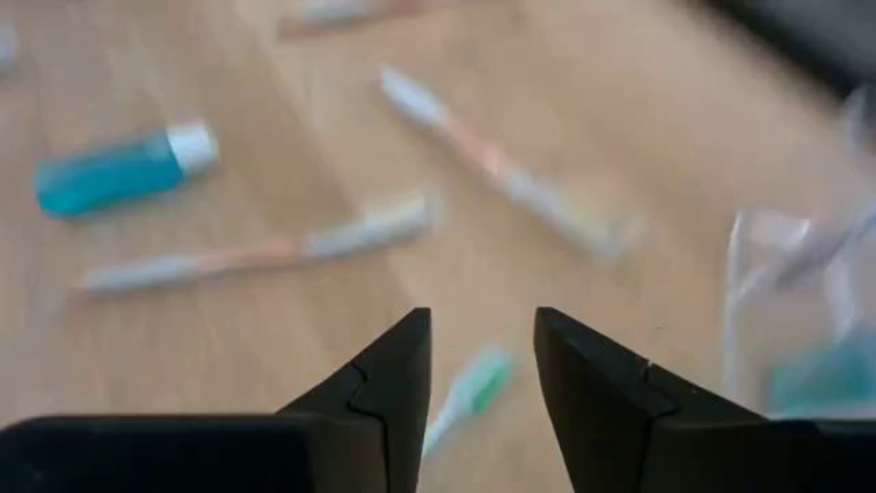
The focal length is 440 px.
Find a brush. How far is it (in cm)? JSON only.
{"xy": [604, 234], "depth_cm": 23.5}
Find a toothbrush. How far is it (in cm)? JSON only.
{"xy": [381, 228], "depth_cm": 22.9}
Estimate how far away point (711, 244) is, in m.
0.23
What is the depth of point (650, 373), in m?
0.07
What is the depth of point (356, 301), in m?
0.22
